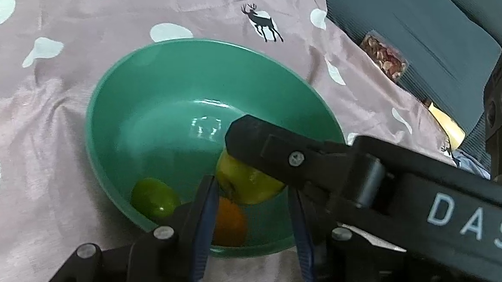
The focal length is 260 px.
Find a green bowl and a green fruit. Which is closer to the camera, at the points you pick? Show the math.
Green bowl: pixel (162, 110), depth ≈ 25.4 cm
Green fruit: pixel (246, 186), depth ≈ 11.0 cm
Depths: 11.0 < 25.4
Closer: green fruit
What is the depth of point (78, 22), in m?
0.305
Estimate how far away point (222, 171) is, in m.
0.115
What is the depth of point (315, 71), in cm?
44.7
